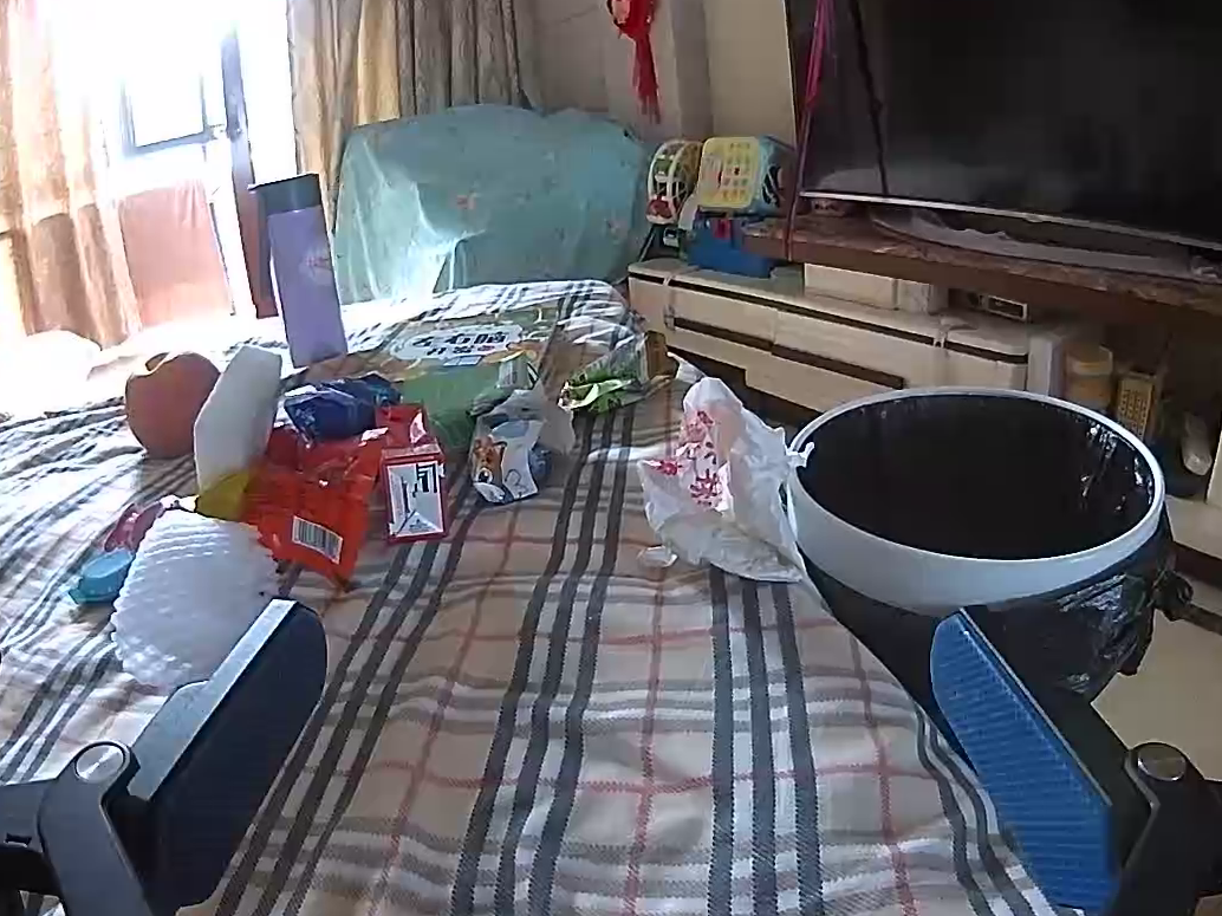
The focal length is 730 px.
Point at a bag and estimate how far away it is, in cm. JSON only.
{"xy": [722, 485], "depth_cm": 29.5}
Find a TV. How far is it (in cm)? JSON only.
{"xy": [1071, 47], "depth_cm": 99.0}
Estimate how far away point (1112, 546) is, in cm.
24.2
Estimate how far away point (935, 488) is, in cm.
43.2
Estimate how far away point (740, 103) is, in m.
1.974
